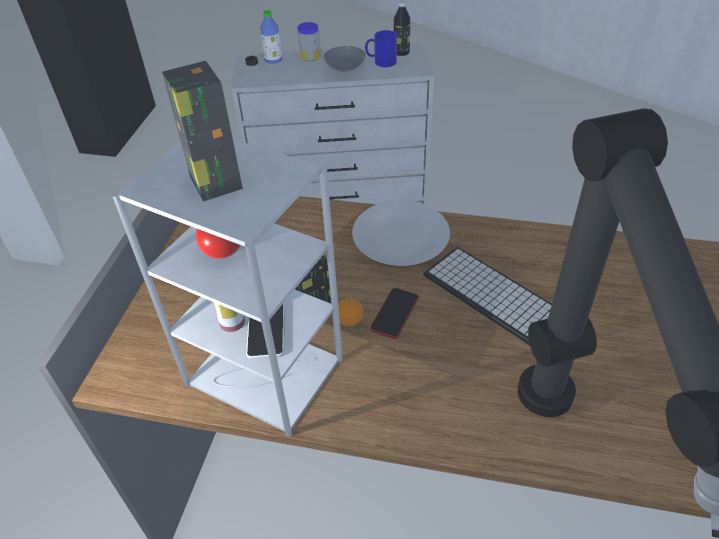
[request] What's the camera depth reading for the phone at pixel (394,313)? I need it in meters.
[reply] 1.53 m
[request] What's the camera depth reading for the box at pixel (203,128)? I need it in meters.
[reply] 0.94 m
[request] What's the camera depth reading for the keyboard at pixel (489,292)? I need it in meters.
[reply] 1.55 m
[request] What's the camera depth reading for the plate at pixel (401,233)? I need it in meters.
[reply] 1.73 m
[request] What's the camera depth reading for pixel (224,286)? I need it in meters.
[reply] 1.13 m
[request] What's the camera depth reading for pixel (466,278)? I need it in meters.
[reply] 1.59 m
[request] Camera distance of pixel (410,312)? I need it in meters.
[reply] 1.53 m
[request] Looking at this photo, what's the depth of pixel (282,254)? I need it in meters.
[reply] 1.18 m
